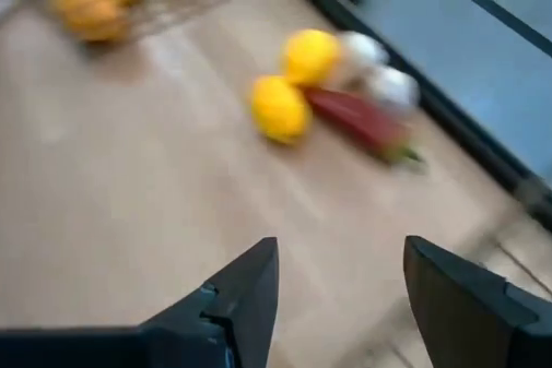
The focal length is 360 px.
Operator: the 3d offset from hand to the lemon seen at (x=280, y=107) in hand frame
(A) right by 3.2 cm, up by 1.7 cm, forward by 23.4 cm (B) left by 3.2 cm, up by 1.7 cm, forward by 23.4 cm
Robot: B
